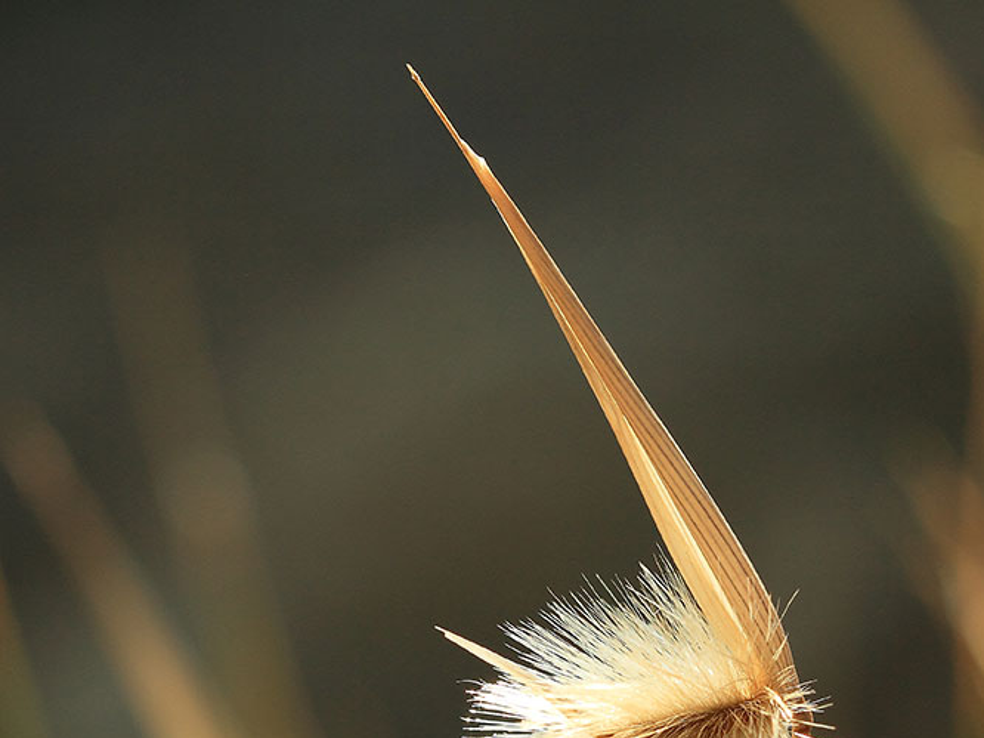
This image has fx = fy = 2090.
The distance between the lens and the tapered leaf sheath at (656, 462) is 12.8 cm.
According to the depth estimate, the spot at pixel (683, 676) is 13.9 cm from the camera.
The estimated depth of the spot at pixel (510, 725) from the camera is 14.1 cm.
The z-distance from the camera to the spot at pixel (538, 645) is 14.7 cm.
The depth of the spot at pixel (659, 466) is 12.8 cm.
